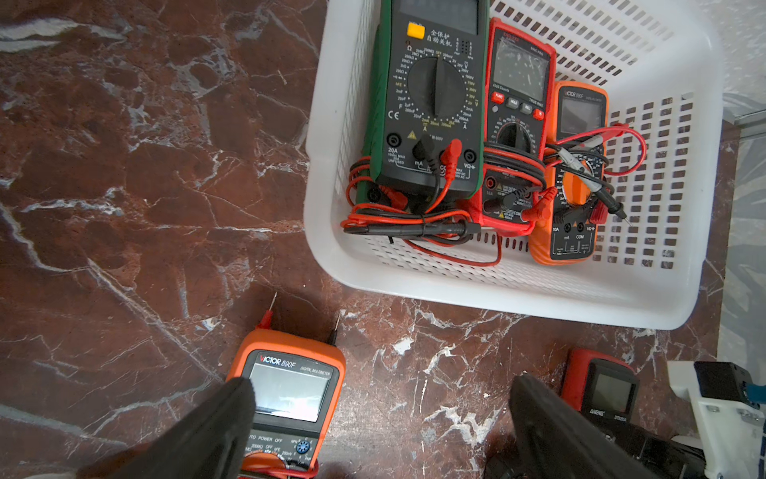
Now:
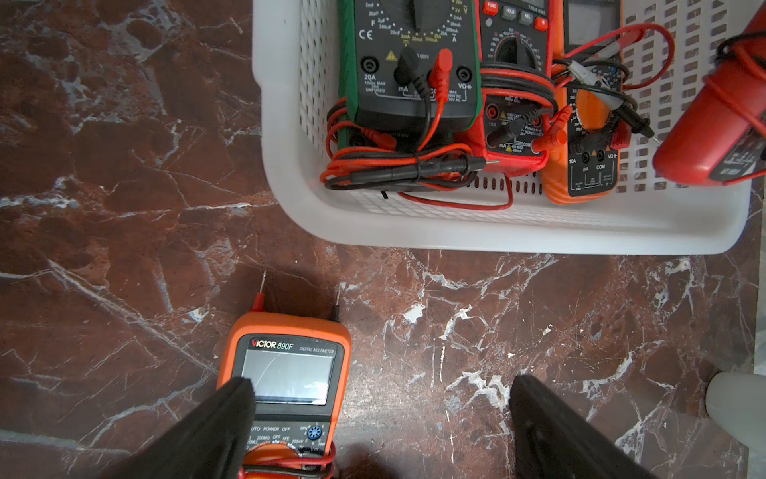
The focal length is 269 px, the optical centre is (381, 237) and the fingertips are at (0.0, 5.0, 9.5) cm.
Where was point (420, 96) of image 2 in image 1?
[431, 170]
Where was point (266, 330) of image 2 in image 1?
[274, 348]
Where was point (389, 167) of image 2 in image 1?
[400, 225]
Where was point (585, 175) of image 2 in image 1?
[565, 243]
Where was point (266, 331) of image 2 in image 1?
[274, 349]
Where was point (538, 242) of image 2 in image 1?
[517, 303]
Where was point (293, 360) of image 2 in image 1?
[293, 377]
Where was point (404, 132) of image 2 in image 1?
[415, 192]
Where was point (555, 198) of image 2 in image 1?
[538, 259]
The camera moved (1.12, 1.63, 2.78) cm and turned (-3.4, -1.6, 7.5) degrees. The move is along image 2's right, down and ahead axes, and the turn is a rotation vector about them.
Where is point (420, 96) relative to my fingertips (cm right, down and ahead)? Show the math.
Same point in image 1: (431, 170)
Lens distortion: small, but non-square pixels can throw off triangulation
Depth ≈ 14.0 cm
Right of the camera ≈ 2.0 cm
Down from the camera ≈ -6.9 cm
Offset = (right, down, depth) - fingertips = (2.0, -6.9, 14.0) - (0.0, 5.0, 9.5) = (2.0, -11.9, 4.5) cm
Would the fingertips close on that exact spot? no
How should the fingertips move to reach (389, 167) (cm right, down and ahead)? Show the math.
Same point in image 1: (400, 225)
Lens distortion: small, but non-square pixels can throw off triangulation
Depth ≈ 15.0 cm
Right of the camera ≈ 0.5 cm
Down from the camera ≈ -3.7 cm
Offset = (right, down, depth) - fingertips = (0.5, -3.7, 15.0) - (0.0, 5.0, 9.5) = (0.5, -8.7, 5.5) cm
Would the fingertips close on that exact spot? no
